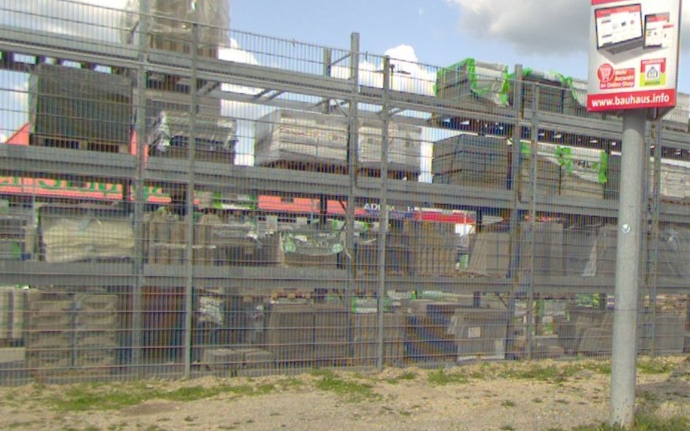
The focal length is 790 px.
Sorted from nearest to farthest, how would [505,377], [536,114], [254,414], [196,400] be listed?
[254,414], [196,400], [505,377], [536,114]

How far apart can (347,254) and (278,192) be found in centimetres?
159

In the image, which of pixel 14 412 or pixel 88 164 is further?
pixel 88 164

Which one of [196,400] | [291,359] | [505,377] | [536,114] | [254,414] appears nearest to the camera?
[254,414]

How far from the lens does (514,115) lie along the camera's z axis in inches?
462

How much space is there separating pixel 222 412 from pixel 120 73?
4520 millimetres

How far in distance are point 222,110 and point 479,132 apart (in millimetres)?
4087

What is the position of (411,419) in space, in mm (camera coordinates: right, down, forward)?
(615, 1794, 7127)

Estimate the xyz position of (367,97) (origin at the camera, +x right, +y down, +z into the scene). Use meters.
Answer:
(0.35, -1.58, 11.36)

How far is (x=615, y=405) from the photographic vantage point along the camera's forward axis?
22.1ft

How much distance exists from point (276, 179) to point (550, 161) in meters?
4.71

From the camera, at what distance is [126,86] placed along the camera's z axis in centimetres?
976

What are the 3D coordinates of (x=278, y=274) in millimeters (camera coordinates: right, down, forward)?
(-846, 755, 10569)

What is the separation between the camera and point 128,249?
32.9 ft

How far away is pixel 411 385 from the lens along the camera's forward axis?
910 centimetres

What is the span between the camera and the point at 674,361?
1163cm

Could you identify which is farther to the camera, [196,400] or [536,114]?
[536,114]

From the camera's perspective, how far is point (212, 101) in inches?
389

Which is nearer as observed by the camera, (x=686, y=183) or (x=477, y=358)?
(x=477, y=358)

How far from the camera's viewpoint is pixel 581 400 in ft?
27.0

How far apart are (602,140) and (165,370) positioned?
29.4 ft

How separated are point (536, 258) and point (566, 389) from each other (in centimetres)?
331

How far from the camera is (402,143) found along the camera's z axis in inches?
451
